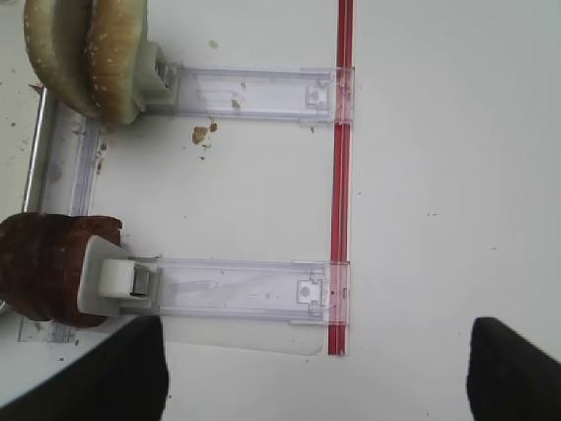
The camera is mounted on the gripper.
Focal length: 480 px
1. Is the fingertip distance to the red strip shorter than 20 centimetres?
no
